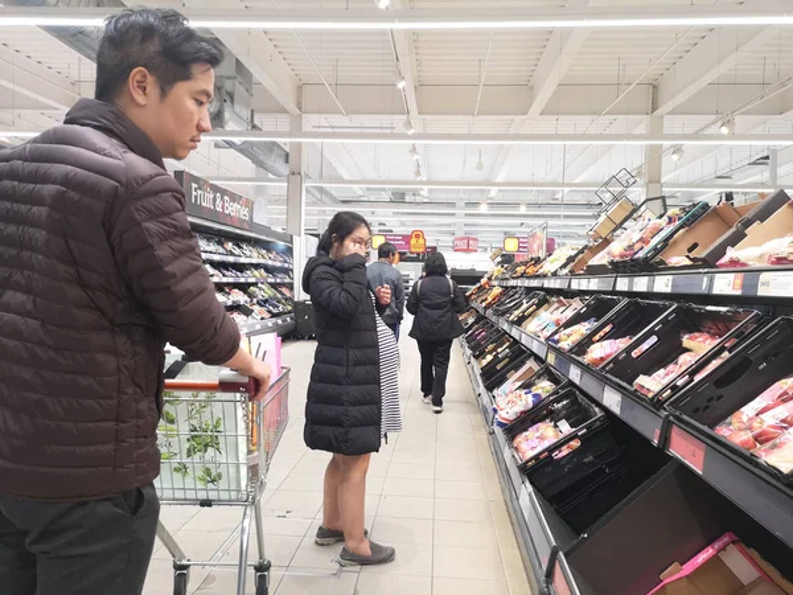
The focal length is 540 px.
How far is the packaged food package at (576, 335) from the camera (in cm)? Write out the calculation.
Edges: (556, 346), (593, 317)
Physical span ≈ 25.6 cm
Span in the image = √((593 - 556)² + (346 - 317)²) = 47 px
Distance = focal length · physical span / span in the image = 540 · 25.6 / 47 = 294.1 cm
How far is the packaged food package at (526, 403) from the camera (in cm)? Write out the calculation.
Edges: (495, 420), (551, 381)
Physical span ≈ 39.1 cm
Span in the image = √((551 - 495)² + (420 - 381)²) = 68 px
Distance = focal length · physical span / span in the image = 540 · 39.1 / 68 = 310.5 cm
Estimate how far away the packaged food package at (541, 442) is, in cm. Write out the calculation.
Edges: (514, 453), (565, 420)
Physical span ≈ 29.5 cm
Span in the image = √((565 - 514)² + (453 - 420)²) = 61 px
Distance = focal length · physical span / span in the image = 540 · 29.5 / 61 = 261.1 cm
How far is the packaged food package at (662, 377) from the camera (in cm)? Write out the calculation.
Edges: (639, 393), (693, 351)
Physical span ≈ 21.9 cm
Span in the image = √((693 - 639)² + (393 - 351)²) = 68 px
Distance = focal length · physical span / span in the image = 540 · 21.9 / 68 = 173.9 cm
